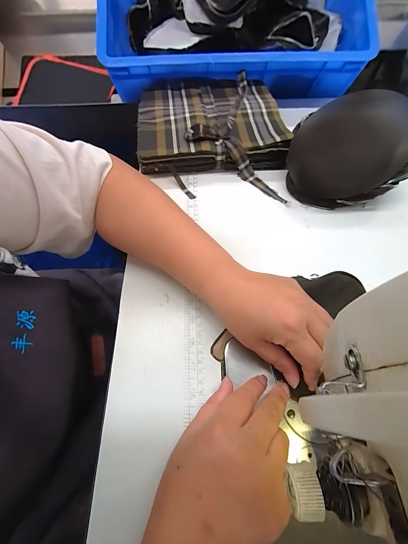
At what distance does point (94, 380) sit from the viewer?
40.6cm

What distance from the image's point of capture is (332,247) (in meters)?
0.35

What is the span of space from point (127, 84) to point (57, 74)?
1.095ft

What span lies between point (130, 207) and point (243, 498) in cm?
27.3

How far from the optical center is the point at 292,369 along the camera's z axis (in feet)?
0.72

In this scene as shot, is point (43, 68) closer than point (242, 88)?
No

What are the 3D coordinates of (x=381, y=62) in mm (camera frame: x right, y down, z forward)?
(534, -628, 700)

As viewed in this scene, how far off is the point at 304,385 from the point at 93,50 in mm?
907

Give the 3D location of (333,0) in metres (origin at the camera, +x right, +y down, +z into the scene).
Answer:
(0.307, -0.645, 0.555)

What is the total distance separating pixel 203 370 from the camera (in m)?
0.25

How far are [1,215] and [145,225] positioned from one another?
0.12 metres

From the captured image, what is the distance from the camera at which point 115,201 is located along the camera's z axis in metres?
0.27

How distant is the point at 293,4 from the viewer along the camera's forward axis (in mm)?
448

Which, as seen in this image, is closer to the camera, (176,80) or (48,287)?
(48,287)

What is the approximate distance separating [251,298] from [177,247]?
0.10 metres

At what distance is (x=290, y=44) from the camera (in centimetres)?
44.9

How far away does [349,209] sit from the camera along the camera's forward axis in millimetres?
355

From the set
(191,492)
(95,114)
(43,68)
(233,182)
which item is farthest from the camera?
(43,68)

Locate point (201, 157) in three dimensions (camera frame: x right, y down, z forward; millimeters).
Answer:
(-4, -184, 374)

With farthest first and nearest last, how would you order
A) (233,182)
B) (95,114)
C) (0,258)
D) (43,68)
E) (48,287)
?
(43,68) > (95,114) > (233,182) > (48,287) > (0,258)

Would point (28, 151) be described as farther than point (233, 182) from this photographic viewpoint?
No

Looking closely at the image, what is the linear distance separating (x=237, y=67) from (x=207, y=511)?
0.62 m

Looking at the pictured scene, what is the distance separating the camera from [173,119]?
15.93 inches
